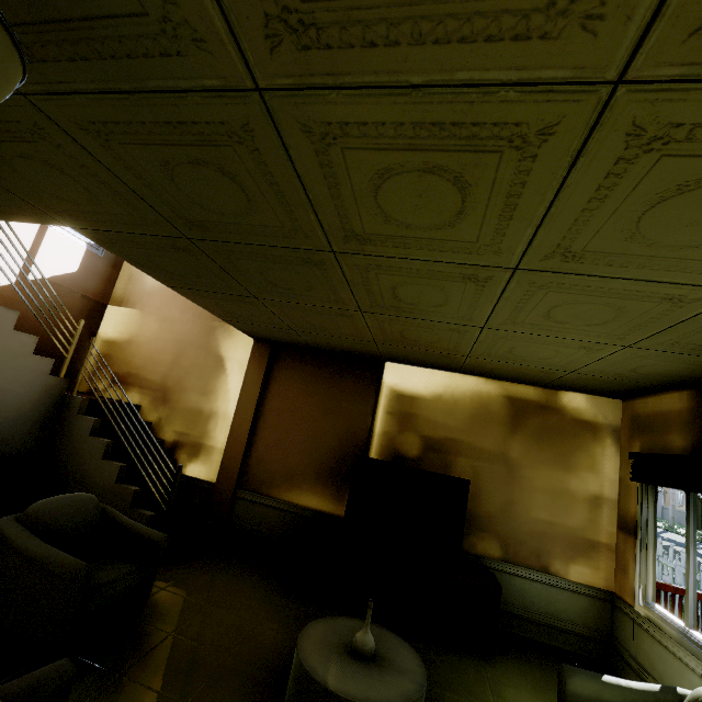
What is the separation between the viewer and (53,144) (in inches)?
63.2

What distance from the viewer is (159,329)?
226 inches

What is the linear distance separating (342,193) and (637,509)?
14.1 feet

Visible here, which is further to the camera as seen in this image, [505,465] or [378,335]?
[505,465]

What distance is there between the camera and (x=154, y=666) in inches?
94.5

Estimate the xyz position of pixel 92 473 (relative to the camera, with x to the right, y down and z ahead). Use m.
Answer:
(-3.10, 1.47, 4.21)

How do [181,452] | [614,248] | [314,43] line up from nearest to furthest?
[314,43], [614,248], [181,452]

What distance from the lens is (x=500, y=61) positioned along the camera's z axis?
2.92ft

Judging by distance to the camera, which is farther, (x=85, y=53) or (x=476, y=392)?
(x=476, y=392)

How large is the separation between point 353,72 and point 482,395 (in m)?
4.16

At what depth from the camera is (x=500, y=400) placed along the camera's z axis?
4.48m

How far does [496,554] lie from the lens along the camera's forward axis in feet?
13.4

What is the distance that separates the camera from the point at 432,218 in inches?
61.7

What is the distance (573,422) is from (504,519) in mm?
1435

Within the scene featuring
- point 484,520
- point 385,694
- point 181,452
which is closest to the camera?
point 385,694

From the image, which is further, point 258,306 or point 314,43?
point 258,306

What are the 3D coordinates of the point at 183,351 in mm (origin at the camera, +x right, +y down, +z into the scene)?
(-2645, 9, 5551)

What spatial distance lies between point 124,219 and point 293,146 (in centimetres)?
152

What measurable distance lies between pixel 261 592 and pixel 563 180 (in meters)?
4.28

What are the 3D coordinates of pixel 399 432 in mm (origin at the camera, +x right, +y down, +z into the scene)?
(643, 1077, 4625)

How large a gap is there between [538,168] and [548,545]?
170 inches

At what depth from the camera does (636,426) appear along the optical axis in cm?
386

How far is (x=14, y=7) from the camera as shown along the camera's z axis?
1.01 m
